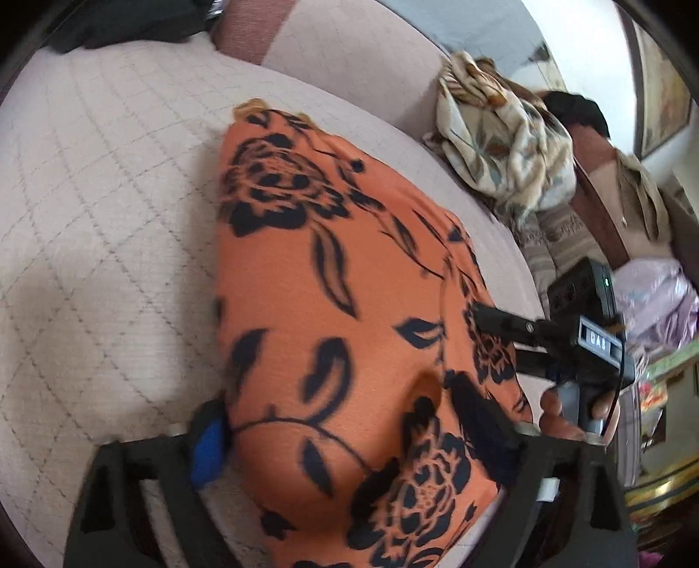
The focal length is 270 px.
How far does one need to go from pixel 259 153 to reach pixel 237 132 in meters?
0.034

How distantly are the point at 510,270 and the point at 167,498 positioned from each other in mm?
559

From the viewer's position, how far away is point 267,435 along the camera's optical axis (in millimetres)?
68

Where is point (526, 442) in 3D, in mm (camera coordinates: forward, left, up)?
(60, -54, -43)

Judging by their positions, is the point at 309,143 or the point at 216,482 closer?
the point at 216,482

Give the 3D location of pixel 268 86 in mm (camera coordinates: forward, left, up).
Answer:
(238, 97, 260)

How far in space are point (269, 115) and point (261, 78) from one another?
8.22 inches

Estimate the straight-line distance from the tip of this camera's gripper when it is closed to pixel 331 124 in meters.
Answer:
0.289

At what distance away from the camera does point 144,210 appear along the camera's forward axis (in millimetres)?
108

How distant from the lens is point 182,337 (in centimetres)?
10.4

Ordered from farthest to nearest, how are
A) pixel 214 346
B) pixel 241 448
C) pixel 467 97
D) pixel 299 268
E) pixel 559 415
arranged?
pixel 467 97, pixel 559 415, pixel 214 346, pixel 299 268, pixel 241 448

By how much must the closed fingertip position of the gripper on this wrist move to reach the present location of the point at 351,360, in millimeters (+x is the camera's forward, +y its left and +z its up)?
(-45, -1, 16)

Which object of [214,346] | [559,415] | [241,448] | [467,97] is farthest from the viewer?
[467,97]

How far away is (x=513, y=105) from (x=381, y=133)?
293mm

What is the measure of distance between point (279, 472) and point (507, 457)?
2.74 inches

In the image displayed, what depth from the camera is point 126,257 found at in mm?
96

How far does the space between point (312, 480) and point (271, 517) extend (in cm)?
2.2

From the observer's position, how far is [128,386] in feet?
0.260

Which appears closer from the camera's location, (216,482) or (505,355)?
(216,482)

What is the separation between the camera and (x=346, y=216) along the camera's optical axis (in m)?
0.113

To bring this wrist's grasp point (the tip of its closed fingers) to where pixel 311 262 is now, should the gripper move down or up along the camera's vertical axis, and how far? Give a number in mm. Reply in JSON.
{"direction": "up", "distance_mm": 48}

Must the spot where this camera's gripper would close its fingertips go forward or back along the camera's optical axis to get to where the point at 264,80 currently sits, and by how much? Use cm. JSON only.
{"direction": "forward", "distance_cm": 11.0}

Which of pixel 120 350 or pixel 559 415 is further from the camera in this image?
pixel 559 415

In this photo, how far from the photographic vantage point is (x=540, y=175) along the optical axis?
404mm

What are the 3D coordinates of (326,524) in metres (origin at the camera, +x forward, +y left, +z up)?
(0.063, 0.007, -0.070)

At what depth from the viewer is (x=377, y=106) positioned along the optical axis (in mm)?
407

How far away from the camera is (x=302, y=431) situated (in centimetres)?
7.0
